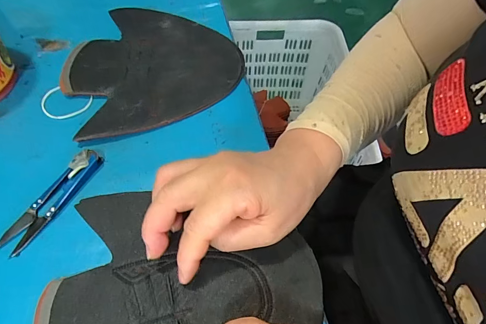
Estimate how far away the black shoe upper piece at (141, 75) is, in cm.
34.1
